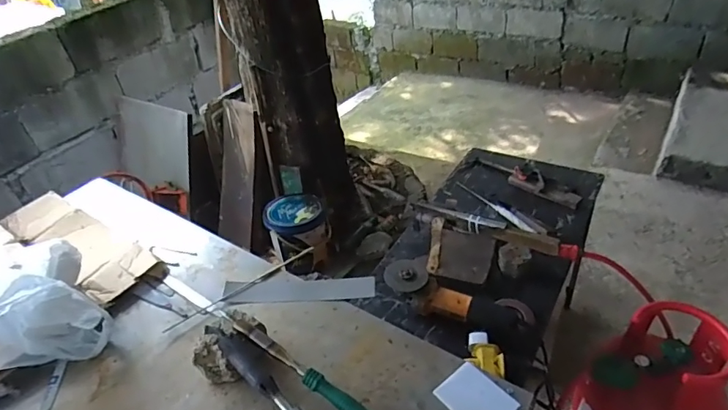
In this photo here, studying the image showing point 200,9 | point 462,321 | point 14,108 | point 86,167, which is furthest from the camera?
point 200,9

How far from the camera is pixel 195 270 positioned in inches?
39.63

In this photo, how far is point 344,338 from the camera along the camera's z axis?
837 millimetres

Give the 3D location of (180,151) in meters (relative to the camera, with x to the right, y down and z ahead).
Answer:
(-0.725, -0.210, 1.894)

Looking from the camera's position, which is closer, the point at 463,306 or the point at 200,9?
the point at 463,306

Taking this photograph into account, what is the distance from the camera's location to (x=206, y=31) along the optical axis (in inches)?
90.48

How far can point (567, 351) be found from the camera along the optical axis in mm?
1534

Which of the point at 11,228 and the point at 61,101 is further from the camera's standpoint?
the point at 61,101

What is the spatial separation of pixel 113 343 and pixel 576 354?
4.353 ft

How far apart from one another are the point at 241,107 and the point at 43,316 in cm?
116.8

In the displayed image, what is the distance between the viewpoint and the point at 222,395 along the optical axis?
0.775 meters

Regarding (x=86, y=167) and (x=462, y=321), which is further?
(x=86, y=167)

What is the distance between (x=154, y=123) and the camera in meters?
1.907

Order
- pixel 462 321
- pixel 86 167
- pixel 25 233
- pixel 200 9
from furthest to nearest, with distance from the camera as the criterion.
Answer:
pixel 200 9 → pixel 86 167 → pixel 25 233 → pixel 462 321

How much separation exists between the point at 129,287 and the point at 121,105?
4.482 ft

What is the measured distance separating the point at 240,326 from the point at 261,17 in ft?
3.944

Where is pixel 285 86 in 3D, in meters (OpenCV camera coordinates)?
(-0.286, -0.432, 1.741)

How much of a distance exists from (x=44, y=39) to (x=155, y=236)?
1172 millimetres

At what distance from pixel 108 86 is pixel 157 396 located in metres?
1.660

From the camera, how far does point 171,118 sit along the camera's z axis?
1854 millimetres

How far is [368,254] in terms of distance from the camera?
1.877 metres

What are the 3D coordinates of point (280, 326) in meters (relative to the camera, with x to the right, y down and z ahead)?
(-0.152, 0.222, 0.871)

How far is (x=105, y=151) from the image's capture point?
2.082m
